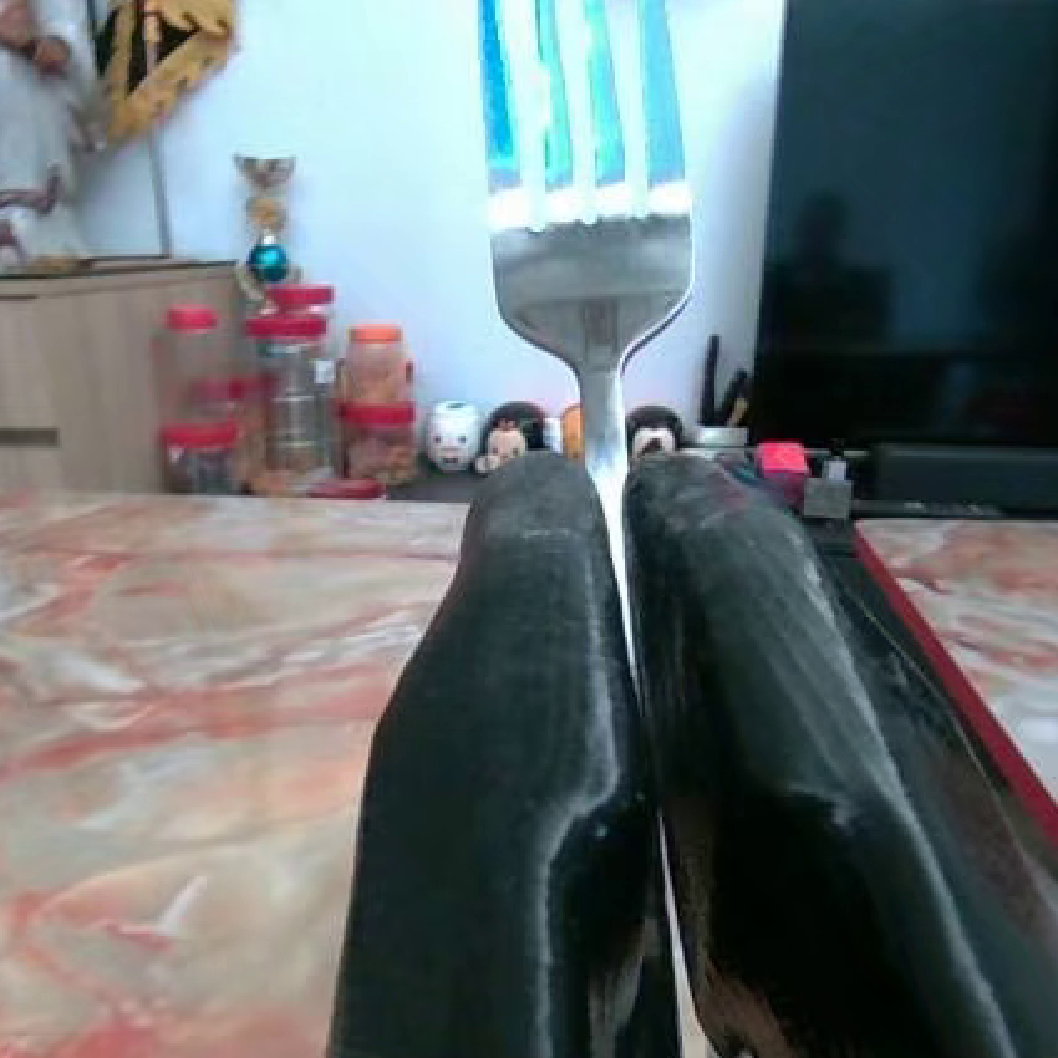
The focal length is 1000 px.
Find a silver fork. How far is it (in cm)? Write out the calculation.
Position in the image: (591, 205)
Edges: (498, 305), (684, 295)
Apparent span = √((684 − 498)² + (305 − 295)²) = 186 px
Actual span ≈ 2.1 cm
Depth = focal length × actual span ÷ apparent span = 1000 × 2.1 ÷ 186 = 11.3 cm
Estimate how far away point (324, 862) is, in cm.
36.5
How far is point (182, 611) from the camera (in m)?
0.610
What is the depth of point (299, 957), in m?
0.317
